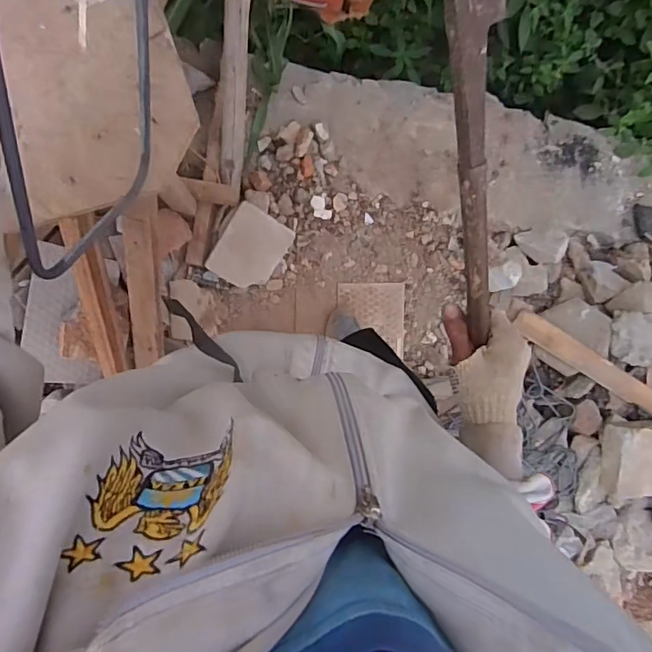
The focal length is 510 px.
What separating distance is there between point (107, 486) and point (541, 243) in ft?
4.92

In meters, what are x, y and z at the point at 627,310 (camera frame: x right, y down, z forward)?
(0.902, -0.043, 1.500)

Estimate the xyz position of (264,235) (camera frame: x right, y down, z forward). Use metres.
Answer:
(-0.160, -0.233, 1.340)

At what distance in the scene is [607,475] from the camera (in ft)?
4.82

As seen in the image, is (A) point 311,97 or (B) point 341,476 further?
(A) point 311,97

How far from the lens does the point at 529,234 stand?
149.3 cm

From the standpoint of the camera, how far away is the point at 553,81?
5.476 ft

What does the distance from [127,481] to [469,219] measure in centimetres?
33.3

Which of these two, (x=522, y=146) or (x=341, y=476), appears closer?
(x=341, y=476)

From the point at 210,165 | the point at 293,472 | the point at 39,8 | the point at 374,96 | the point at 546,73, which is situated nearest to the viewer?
the point at 293,472

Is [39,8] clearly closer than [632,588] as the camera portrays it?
Yes

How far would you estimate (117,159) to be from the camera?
0.43 metres

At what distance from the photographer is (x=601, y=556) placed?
4.915 ft

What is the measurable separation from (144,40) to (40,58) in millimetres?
150

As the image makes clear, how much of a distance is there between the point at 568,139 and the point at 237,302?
109.7cm

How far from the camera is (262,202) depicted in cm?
139.0

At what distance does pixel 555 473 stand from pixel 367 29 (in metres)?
1.52

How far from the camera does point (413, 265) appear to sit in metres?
1.50

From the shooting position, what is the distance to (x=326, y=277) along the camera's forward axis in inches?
57.62

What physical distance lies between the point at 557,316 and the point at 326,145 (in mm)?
820

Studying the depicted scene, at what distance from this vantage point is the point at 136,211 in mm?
1018

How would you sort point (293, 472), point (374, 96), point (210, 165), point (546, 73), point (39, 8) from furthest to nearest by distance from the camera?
point (546, 73)
point (374, 96)
point (210, 165)
point (39, 8)
point (293, 472)

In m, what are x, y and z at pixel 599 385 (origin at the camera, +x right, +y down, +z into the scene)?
(0.807, 0.176, 1.474)
